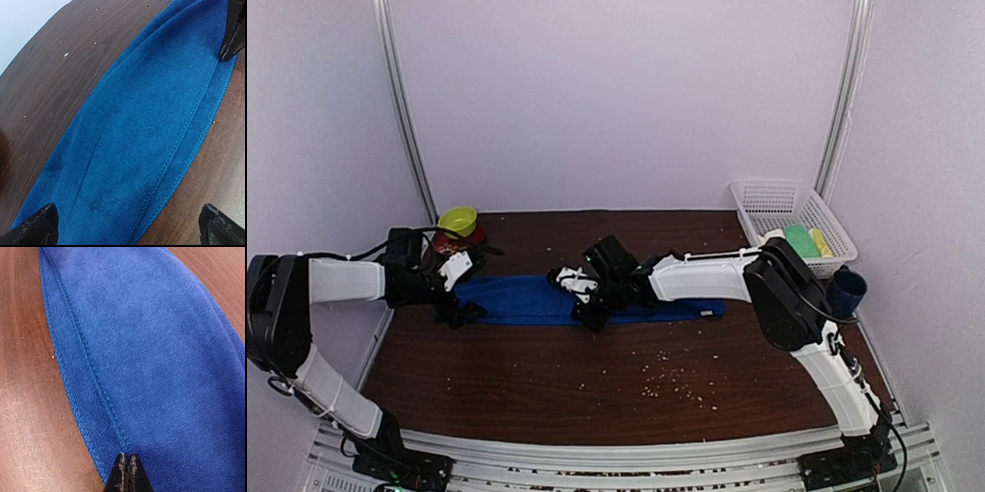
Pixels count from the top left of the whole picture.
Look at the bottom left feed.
is the strip at (89, 369) further away than 2 inches from cam
=> yes
is the surface at (176, 359) further away than 2 inches from cam
=> yes
is the surface at (162, 310) further away than 3.7 inches from cam
=> yes
is the surface at (39, 310) further away than 2 inches from cam
=> yes
is the surface at (175, 402) further away than 2.6 inches from cam
=> yes
is the surface at (50, 369) further away than 2.5 inches from cam
=> yes
